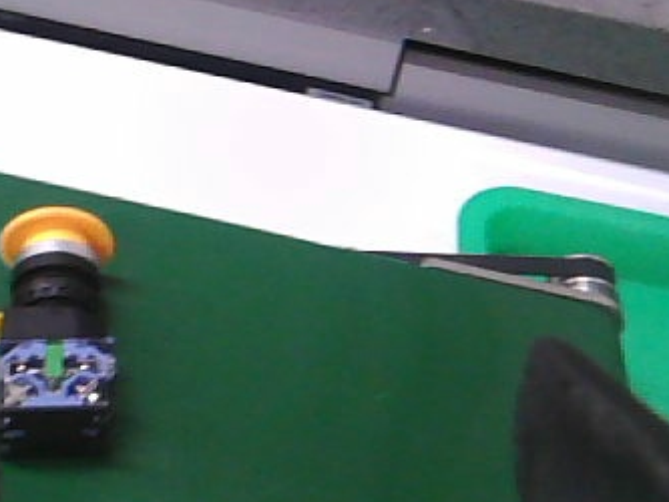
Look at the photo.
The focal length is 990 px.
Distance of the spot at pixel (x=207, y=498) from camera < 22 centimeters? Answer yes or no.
no
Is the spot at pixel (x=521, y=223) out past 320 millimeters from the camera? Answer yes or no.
yes
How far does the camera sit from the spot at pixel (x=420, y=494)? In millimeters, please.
About 324 millimeters from the camera.
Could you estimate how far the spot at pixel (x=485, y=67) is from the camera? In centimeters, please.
It's about 55.6 centimeters away.
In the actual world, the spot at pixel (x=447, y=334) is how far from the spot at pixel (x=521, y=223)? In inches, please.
~5.3 inches
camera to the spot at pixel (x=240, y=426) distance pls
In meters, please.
Looks like 0.327 meters.
